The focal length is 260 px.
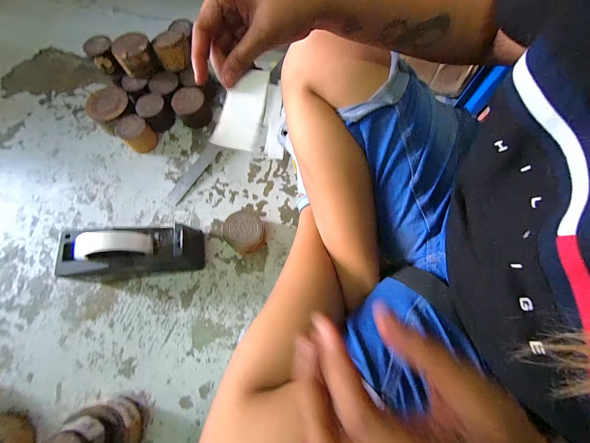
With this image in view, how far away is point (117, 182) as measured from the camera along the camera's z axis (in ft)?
1.81

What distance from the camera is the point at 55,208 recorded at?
1.757 feet

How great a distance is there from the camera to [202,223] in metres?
0.52

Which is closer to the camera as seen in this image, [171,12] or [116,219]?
[116,219]

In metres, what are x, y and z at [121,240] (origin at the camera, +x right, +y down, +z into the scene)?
(-0.260, 0.029, 0.389)

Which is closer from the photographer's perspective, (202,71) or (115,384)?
(202,71)

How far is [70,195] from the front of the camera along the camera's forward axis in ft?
1.78

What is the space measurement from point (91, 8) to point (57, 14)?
10.0 cm

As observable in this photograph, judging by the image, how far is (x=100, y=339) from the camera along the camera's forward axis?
17.66 inches

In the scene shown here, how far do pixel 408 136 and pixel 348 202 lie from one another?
4.55 inches

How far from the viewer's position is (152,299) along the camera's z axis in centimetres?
47.2

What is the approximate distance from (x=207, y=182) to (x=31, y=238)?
0.36m

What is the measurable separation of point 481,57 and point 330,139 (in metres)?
0.20

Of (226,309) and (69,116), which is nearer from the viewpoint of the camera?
(226,309)

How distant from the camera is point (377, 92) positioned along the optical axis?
32.3 cm

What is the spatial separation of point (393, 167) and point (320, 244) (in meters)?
0.15

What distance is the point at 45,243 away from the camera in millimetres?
510

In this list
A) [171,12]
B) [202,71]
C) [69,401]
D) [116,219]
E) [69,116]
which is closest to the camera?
[202,71]

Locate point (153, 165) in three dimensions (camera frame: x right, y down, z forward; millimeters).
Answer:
(-307, -120, 562)

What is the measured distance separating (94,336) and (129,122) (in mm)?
415

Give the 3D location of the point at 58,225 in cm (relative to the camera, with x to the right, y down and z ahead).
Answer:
(-47.8, 0.8, 52.4)

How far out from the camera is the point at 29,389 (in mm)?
429

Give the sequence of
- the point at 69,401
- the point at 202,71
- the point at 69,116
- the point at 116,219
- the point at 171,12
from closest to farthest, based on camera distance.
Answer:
the point at 202,71 → the point at 69,401 → the point at 116,219 → the point at 69,116 → the point at 171,12
